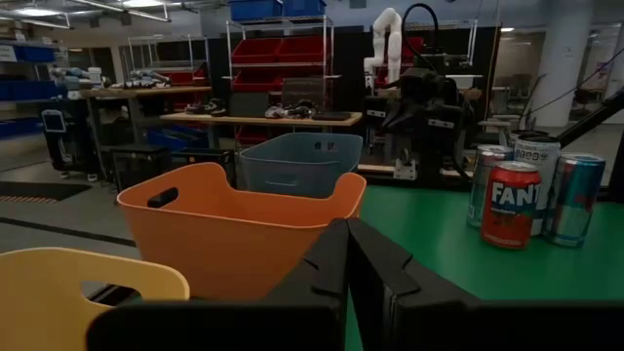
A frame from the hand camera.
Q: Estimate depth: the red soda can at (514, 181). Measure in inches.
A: Around 17.3 inches.
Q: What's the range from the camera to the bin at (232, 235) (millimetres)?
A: Around 318 millimetres.
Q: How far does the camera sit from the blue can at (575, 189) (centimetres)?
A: Around 43.9 centimetres.
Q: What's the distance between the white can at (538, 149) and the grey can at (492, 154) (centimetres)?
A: Around 6.1 centimetres.
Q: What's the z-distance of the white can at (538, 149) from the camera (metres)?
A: Around 0.454 metres.
